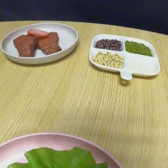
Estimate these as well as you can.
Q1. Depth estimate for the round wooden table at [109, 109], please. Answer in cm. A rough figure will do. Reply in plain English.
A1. From the viewpoint of this photo, the round wooden table at [109, 109] is 31 cm away.

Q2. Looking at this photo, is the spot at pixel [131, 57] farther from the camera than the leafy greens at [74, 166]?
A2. Yes

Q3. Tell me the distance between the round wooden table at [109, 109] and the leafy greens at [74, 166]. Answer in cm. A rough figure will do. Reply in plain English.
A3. The distance from the round wooden table at [109, 109] to the leafy greens at [74, 166] is 15 cm.

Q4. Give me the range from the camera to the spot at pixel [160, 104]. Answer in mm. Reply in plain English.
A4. The camera is separated from the spot at pixel [160, 104] by 319 mm.

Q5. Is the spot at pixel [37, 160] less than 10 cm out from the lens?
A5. No

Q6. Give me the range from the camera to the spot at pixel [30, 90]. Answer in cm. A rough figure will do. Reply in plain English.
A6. The z-distance from the camera to the spot at pixel [30, 90] is 34 cm.

